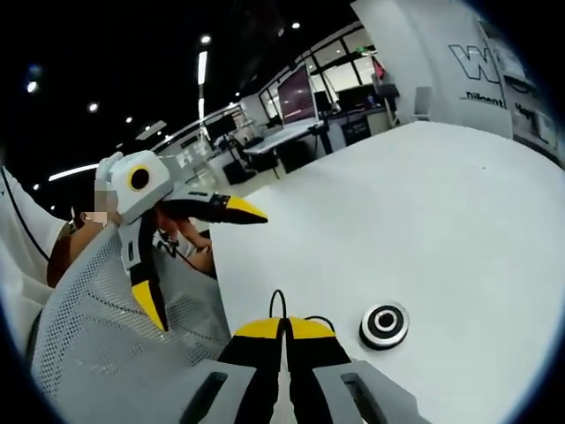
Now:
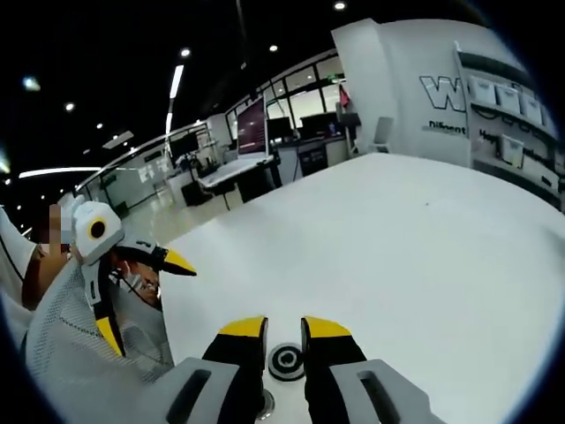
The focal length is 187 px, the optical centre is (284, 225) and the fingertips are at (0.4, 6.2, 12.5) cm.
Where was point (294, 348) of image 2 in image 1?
[391, 307]
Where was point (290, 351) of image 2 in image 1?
[388, 310]
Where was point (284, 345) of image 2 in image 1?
[380, 305]
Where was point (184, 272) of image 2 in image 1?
[253, 219]
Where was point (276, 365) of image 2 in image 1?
[373, 329]
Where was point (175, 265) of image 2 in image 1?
[240, 211]
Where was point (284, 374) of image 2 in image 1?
[383, 339]
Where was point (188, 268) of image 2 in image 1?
[257, 213]
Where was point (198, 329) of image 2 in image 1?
[255, 296]
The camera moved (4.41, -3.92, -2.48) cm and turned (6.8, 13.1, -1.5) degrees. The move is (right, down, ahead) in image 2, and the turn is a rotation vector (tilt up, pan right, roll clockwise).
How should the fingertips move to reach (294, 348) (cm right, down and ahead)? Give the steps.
Same point in image 1: (391, 307)
Lens distortion: too large to triangulate
Estimated depth ~ 16.1 cm
Right of the camera ~ 1.0 cm
Down from the camera ~ 12.6 cm
From the fingertips = (right, down, depth) - fingertips = (1.0, 12.6, 16.1) - (0.4, 6.2, 12.5) = (0.6, 6.4, 3.6) cm
Is that point where the fingertips would close? no
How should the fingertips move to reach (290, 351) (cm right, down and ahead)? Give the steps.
Same point in image 1: (388, 310)
Lens distortion: too large to triangulate
Estimated depth ~ 15.9 cm
Right of the camera ~ 0.5 cm
Down from the camera ~ 12.8 cm
From the fingertips = (right, down, depth) - fingertips = (0.5, 12.8, 15.9) - (0.4, 6.2, 12.5) = (0.1, 6.6, 3.4) cm
Is that point where the fingertips would close? no
